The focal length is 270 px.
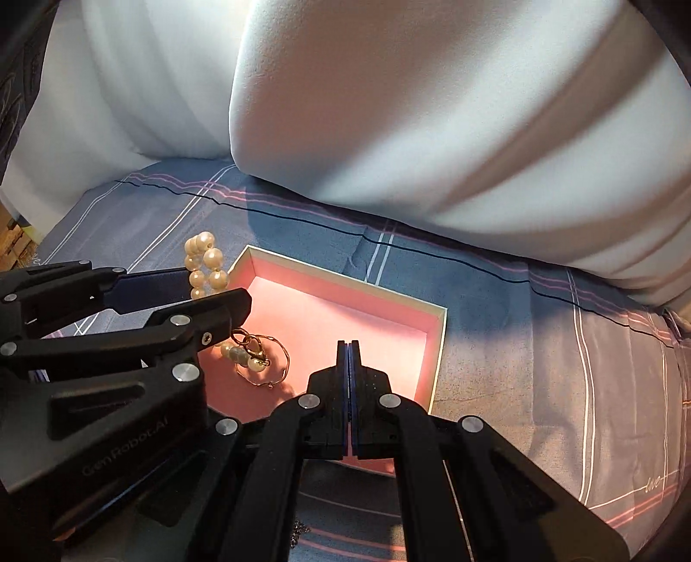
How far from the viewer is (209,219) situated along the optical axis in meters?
0.349

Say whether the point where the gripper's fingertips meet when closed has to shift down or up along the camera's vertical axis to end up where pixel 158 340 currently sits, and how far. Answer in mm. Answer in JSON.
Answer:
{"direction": "up", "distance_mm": 19}

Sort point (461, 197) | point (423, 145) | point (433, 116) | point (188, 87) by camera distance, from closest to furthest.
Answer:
1. point (433, 116)
2. point (423, 145)
3. point (461, 197)
4. point (188, 87)

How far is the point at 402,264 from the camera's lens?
31.0 cm

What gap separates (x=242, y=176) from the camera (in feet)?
1.354

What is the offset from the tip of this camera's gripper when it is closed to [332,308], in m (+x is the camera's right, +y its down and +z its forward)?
(-0.014, -0.007, 0.140)

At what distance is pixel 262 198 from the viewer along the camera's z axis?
1.227 feet

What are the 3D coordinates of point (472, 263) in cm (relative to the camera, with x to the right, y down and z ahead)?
(16.2, -2.0, 30.9)

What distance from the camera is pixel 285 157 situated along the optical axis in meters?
0.229

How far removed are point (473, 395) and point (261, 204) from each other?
36.1cm

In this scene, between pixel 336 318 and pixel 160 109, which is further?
pixel 160 109

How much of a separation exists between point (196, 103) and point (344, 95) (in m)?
0.290

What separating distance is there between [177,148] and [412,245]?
0.486 meters

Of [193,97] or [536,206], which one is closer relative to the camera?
[536,206]

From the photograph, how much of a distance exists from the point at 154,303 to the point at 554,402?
35.5 centimetres

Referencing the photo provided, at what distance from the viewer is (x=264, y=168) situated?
0.903 ft

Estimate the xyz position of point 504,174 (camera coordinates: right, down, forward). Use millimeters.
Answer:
(129, -84, 174)

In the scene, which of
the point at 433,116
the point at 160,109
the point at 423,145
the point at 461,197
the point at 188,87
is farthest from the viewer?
the point at 160,109

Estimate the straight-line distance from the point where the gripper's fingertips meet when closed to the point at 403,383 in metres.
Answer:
0.126

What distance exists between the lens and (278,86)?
129 millimetres

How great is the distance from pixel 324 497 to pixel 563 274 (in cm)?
42.4

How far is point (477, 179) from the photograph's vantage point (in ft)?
0.594

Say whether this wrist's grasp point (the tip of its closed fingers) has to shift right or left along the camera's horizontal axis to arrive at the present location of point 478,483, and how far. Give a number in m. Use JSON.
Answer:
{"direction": "right", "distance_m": 0.032}

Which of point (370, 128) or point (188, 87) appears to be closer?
point (370, 128)

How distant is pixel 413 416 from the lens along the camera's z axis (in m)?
0.072

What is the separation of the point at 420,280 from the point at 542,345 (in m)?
0.174

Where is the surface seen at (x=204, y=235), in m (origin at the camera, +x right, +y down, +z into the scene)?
(-0.063, -0.020, 0.107)
